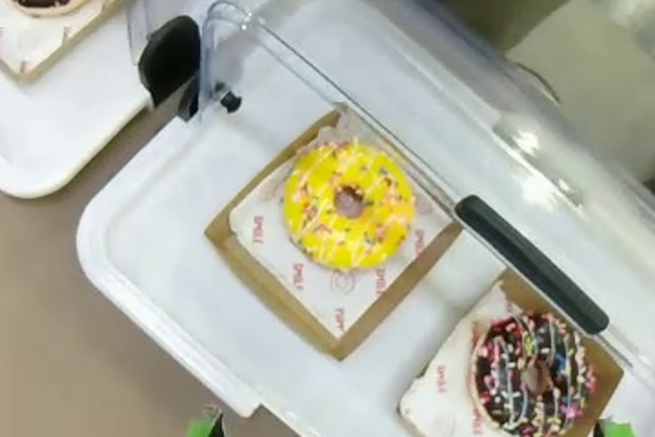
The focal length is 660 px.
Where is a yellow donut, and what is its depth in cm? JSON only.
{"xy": [346, 192], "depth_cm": 47.2}
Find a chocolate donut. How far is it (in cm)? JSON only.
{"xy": [532, 381], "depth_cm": 46.2}
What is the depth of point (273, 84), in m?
0.489
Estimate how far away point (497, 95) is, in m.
0.522
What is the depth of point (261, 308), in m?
0.454
